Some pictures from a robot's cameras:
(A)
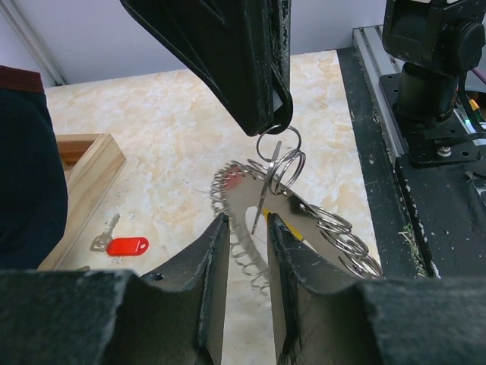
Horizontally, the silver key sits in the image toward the left.
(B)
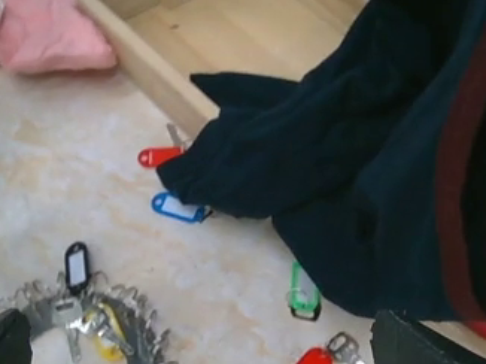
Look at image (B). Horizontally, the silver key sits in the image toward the right.
